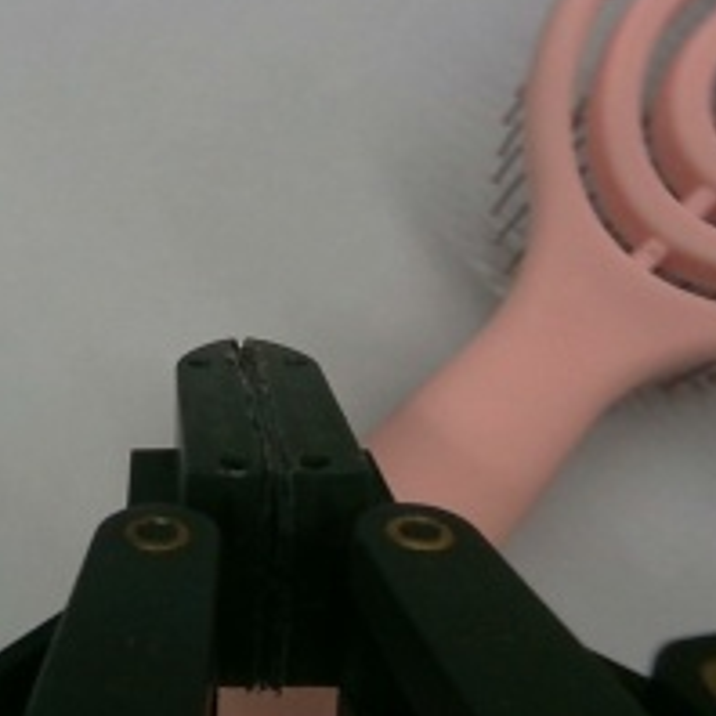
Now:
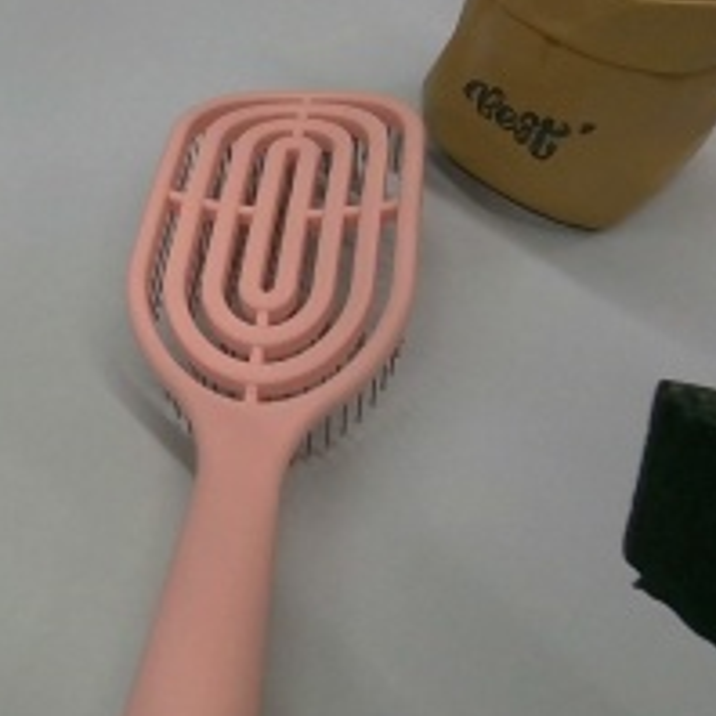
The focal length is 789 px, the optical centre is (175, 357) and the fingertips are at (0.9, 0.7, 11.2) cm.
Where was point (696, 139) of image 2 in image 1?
out of view
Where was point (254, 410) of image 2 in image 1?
[639, 279]
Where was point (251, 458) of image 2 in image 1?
[588, 341]
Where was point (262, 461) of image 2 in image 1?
[603, 355]
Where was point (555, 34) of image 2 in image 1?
out of view
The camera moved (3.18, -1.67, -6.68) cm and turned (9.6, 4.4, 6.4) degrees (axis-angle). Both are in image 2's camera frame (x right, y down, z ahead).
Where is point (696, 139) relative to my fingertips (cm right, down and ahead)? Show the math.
Same point in image 1: out of view, so can't triangulate
Depth by eye: about 21.6 cm
Right of the camera = (x - centre x) * depth / focal length = (696 - 175) * 21.6 / 789 = 14.3 cm
Down from the camera = (y - centre y) * depth / focal length = (139 - 357) * 21.6 / 789 = -6.0 cm
Offset = (right, down, depth) - fingertips = (14.3, -6.0, 21.6) - (0.9, 0.7, 11.2) = (13.4, -6.7, 10.4) cm
If I closed now, would that point be between the fingertips? no
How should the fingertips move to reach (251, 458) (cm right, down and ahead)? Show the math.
Same point in image 1: (588, 341)
Lens distortion: small
Corrected for the turn = (588, 341) rotated by (-9.6, -4.4, -6.4) degrees = (519, 430)
Disparity in x = 519 - 251 = 268 px
Pixels from centre = 519 - 175 = 344 px
Depth = (focal length * move right - pixels from centre * move ahead) / disparity = (789 * 3.18 - 344 * (-6.68)) / 268 = (2509.02 - (-2297.92)) / 268 = 4806.94 / 268 = 17.9 cm
Right of the camera = (x - centre x) * depth / focal length = (251 - 175) * 17.9 / 789 = 1.7 cm
Down from the camera = (y - centre y) * depth / focal length = (458 - 357) * 17.9 / 789 = 2.3 cm
Offset = (right, down, depth) - fingertips = (1.7, 2.3, 17.9) - (0.9, 0.7, 11.2) = (0.8, 1.6, 6.7) cm
If I closed now, would that point be between the fingertips? no
